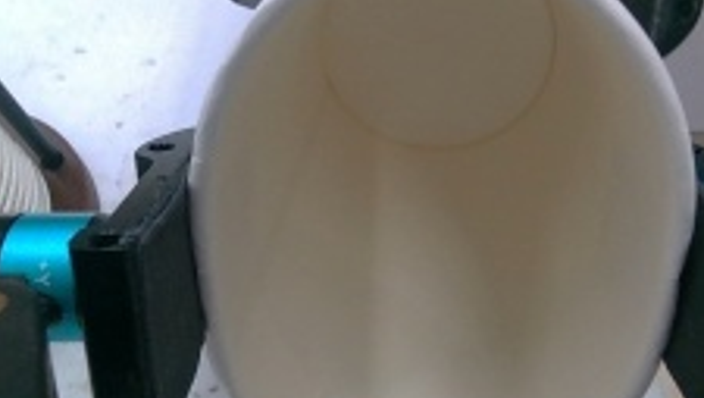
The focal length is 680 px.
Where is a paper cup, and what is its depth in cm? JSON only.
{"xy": [442, 167], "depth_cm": 14.9}
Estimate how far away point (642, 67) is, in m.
0.080
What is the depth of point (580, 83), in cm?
10.7
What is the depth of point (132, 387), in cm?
7.8
